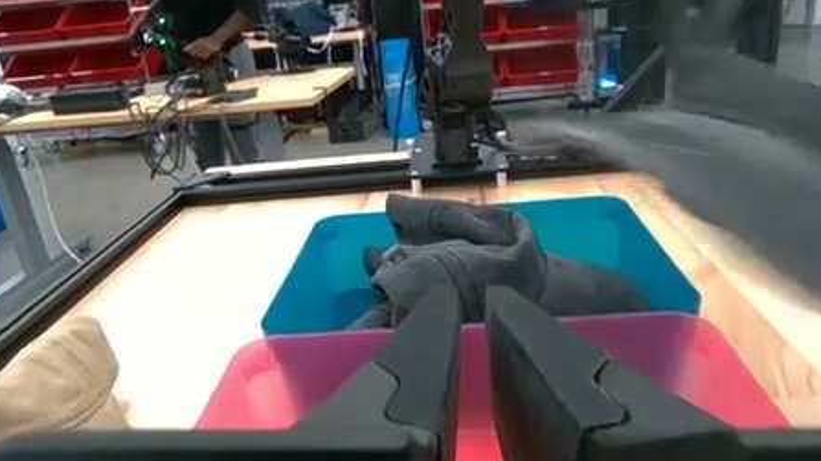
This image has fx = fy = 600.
Sliding the pink tray at 287,371 straight sideways out of the frame, which way is the longer trip, left or right?
right
Is the pink tray at 287,371 less or more of a hazard to an arm working on the left side of the view than to one on the right?
more
